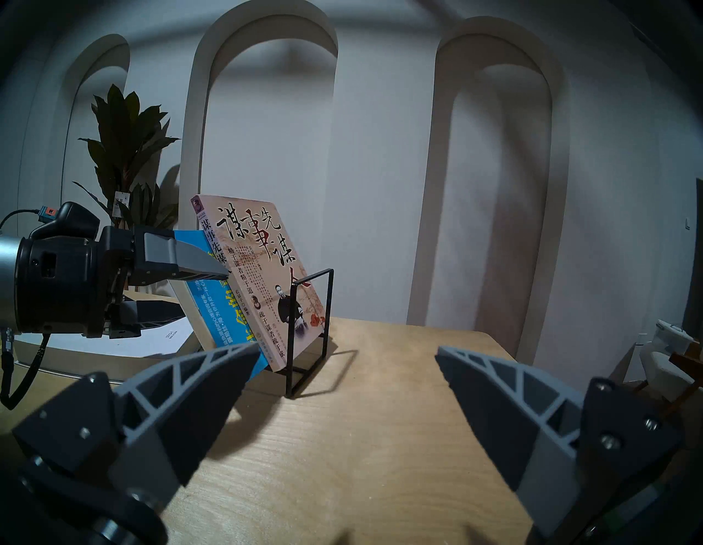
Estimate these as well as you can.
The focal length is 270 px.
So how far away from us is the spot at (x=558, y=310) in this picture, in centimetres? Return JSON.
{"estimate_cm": 136.6}
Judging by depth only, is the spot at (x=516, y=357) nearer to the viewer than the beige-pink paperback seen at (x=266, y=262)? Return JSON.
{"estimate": false}
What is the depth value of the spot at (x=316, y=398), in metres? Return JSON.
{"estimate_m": 0.314}
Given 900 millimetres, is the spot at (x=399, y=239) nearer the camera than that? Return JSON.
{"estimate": false}
